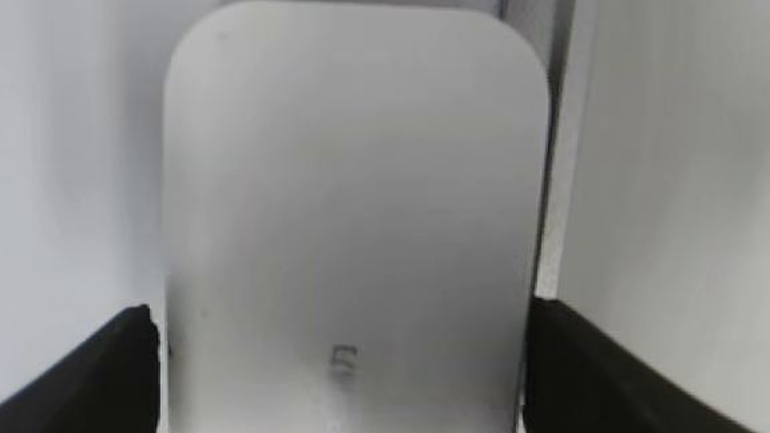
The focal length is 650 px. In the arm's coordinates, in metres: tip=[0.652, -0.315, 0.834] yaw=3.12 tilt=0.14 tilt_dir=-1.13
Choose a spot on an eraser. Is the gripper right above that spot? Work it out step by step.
Eraser: pixel (356, 206)
Where the gripper would land: (338, 347)
Gap right in the image ≈ 0.003 m
Gap up in the image ≈ 0.029 m
Image right, in the arm's axes = (cos(yaw), sin(yaw)) = (cos(3.12), sin(3.12)) = (-1.000, 0.022)
Image up, in the arm's axes = (-sin(yaw), cos(yaw)) = (-0.022, -1.000)
Move = gap right × image right + gap up × image up = 0.003 × (-1.000, 0.022) + 0.029 × (-0.022, -1.000) = (-0.004, -0.029) m
Target = tip + move = (0.652, -0.315) + (-0.004, -0.029) = (0.648, -0.344) m
Length of the move = √((-0.004)² + (-0.029)²) = 0.029 m
Lined up (within 0.02 m)? 0.029 ≥ 0.02, so no
